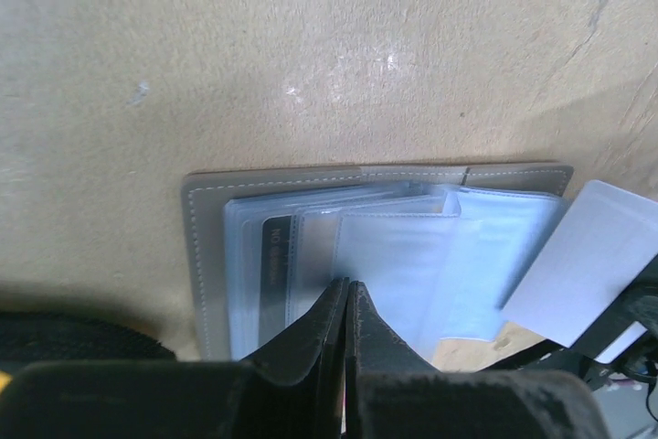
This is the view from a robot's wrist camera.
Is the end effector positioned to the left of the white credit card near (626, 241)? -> Yes
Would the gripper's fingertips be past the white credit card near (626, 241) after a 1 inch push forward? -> Yes
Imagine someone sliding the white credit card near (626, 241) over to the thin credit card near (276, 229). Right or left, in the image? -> Left
